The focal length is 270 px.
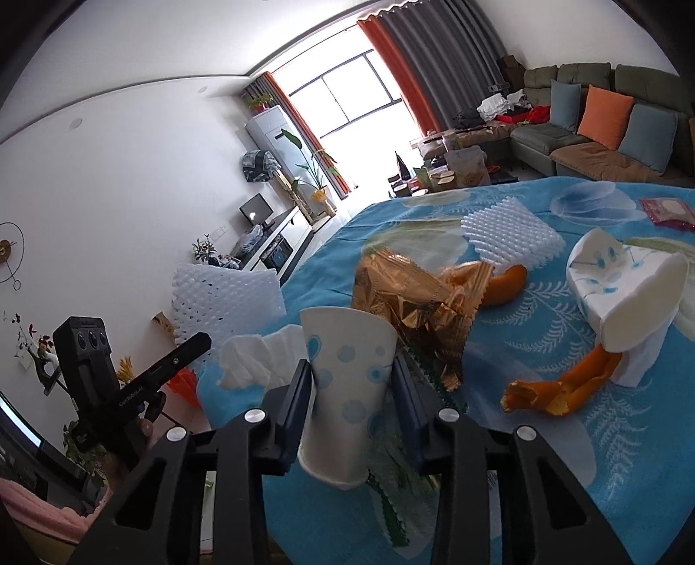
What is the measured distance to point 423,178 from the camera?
1.084 meters

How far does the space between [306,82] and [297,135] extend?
983 mm

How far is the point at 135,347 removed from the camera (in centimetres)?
136.7

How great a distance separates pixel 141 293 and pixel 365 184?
131.01 inches

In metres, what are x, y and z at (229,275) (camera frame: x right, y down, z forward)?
(-0.109, -0.023, 0.225)

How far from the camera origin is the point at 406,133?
10.712ft

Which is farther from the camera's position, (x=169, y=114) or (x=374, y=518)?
(x=169, y=114)

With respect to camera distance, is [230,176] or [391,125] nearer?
[230,176]

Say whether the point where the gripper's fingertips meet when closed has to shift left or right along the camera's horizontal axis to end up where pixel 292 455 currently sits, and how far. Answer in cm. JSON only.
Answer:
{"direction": "left", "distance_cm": 1.9}

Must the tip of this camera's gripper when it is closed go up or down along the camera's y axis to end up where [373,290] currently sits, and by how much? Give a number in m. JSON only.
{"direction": "up", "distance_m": 0.043}

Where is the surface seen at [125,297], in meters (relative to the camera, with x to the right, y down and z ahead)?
(-1.568, -0.023, 1.376)

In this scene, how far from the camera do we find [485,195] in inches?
12.45

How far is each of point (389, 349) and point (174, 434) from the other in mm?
91

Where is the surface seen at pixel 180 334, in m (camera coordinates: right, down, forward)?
(-0.155, 0.031, 0.208)

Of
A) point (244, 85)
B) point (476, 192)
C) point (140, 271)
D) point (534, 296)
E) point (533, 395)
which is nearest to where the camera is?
point (533, 395)

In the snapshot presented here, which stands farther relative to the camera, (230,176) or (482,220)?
(230,176)

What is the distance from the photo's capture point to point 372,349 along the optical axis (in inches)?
4.41

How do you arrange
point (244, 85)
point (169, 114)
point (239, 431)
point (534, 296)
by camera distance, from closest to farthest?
point (239, 431) < point (534, 296) < point (169, 114) < point (244, 85)

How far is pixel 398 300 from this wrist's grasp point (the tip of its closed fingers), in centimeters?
4.6

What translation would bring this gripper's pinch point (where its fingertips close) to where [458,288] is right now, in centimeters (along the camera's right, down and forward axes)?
(5.8, -4.3, 0.8)

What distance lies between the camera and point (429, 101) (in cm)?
261.6

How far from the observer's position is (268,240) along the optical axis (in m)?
2.342

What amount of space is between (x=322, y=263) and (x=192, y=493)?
36.5 centimetres

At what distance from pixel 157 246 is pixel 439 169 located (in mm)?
2041

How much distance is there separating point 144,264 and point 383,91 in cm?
360.6

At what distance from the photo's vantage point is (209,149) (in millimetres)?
2301

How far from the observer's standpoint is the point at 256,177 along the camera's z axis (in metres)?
2.846
